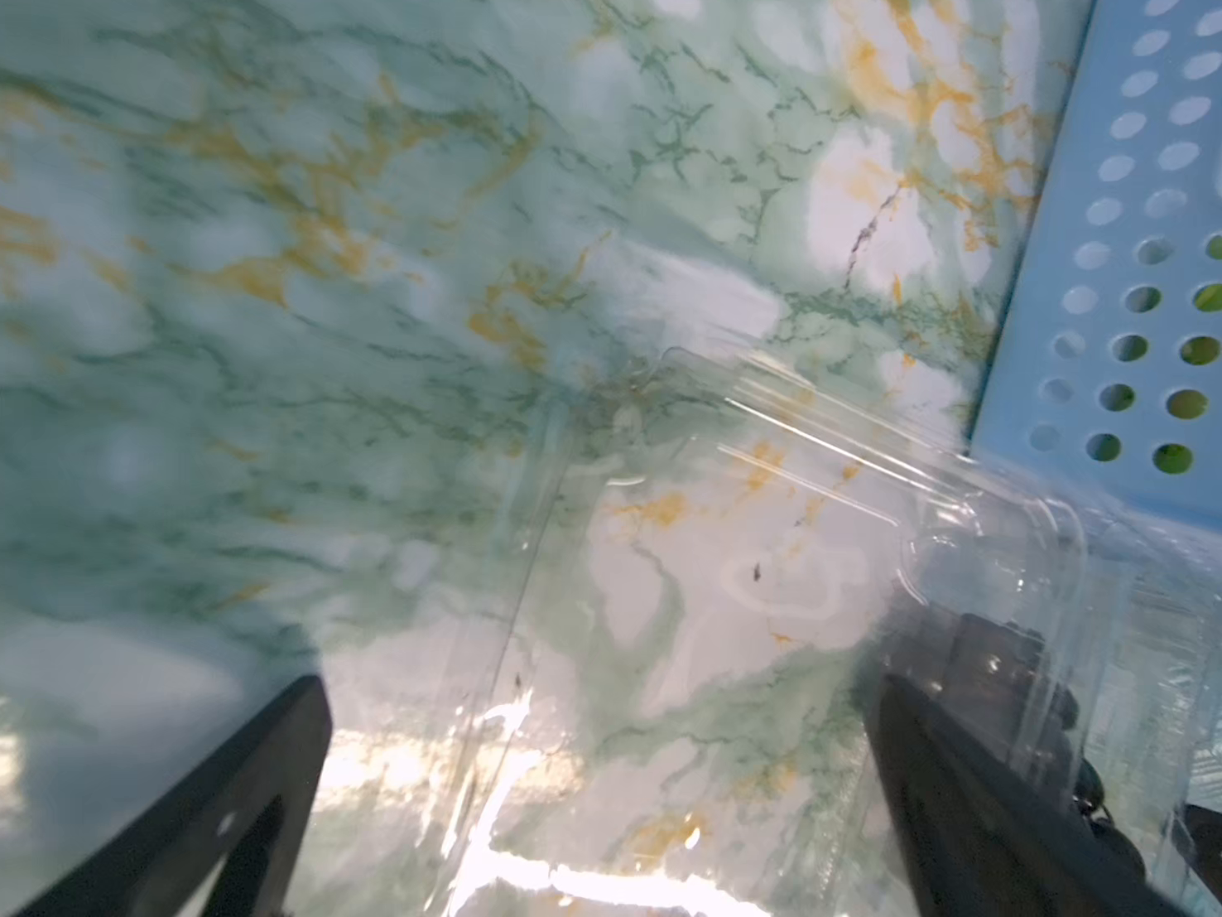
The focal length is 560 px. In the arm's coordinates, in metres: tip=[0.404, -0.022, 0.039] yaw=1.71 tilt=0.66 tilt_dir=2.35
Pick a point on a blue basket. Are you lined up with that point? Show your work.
Blue basket: at (1171, 383)
Where the gripper would land if lowered straight down: (517, 630)
Gap right in the image ≈ 0.179 m
Gap up in the image ≈ 0.045 m
Image right, in the arm's axes = (cos(yaw), sin(yaw)) = (cos(1.71), sin(1.71)) = (-0.139, 0.990)
Image up, in the arm's axes = (-sin(yaw), cos(yaw)) = (-0.990, -0.139)
Move = gap right * image right + gap up * image up = 0.179 * (-0.139, 0.990) + 0.045 * (-0.990, -0.139) = (-0.069, 0.171) m
Goal = tip + move = (0.404, -0.022) + (-0.069, 0.171) = (0.335, 0.149) m
Distance to move = sqrt((-0.069)^2 + 0.171^2) = 0.184 m
Lined up (within 0.02 m)? 0.184 >= 0.02, so no
